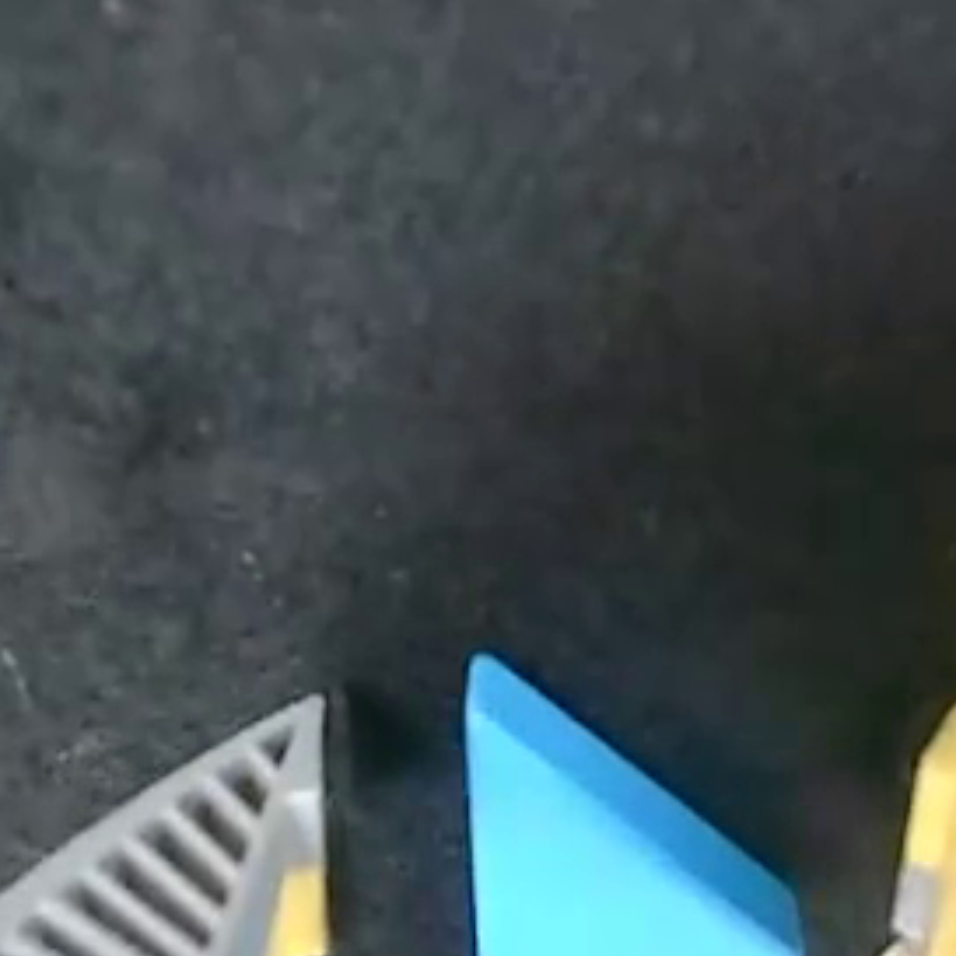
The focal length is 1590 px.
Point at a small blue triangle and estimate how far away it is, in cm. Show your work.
Location: (628, 926)
Opposite edges: (474, 900), (778, 884)
Span in the image = sqrt((778 - 474)^2 + (900 - 884)^2) = 304 px
Physical span: about 2.3 cm
Distance = focal length * physical span / span in the image = 1590 * 2.3 / 304 = 12.0 cm
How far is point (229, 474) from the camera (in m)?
0.11
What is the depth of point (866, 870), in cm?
12.0
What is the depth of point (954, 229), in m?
0.09
